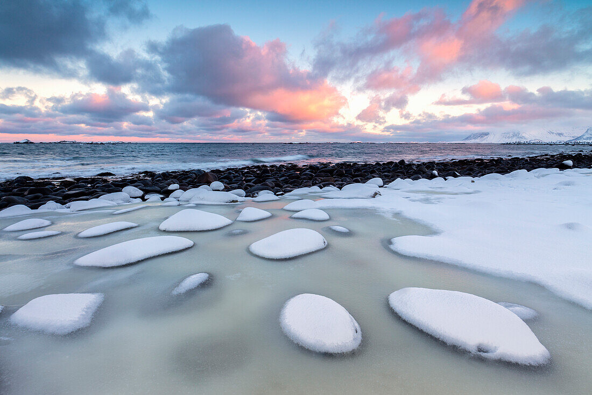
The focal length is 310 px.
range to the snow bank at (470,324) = 136 cm
